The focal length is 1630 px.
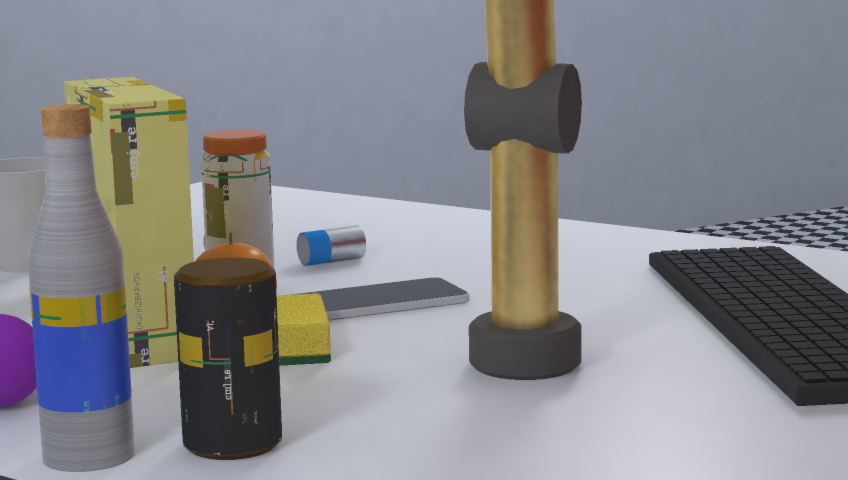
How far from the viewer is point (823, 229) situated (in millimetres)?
4837

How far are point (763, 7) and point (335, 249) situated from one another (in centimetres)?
352.9

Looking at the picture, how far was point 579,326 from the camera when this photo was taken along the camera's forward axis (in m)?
1.240

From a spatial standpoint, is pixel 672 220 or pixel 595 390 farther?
pixel 672 220

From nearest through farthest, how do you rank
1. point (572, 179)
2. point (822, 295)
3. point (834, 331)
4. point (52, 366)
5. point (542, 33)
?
point (52, 366) < point (542, 33) < point (834, 331) < point (822, 295) < point (572, 179)

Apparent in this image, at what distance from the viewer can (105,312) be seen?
3.383 feet

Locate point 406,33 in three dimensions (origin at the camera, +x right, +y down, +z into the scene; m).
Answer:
(-0.046, -0.547, 4.317)

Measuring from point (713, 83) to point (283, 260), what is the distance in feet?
11.150

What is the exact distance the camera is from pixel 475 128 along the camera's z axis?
1.198 metres

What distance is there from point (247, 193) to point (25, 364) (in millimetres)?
329

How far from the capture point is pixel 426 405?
1163 mm

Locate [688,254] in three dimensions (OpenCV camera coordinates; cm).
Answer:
(24.9, 1.4, 153.6)

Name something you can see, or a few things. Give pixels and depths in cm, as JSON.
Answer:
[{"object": "battery", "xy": [331, 245], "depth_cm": 158.8}, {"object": "can", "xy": [228, 357], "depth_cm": 104.2}]

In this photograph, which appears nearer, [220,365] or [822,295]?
[220,365]

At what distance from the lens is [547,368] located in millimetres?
1214

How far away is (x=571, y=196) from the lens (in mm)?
4663

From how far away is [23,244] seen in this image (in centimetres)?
158.0

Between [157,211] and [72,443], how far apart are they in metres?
0.260
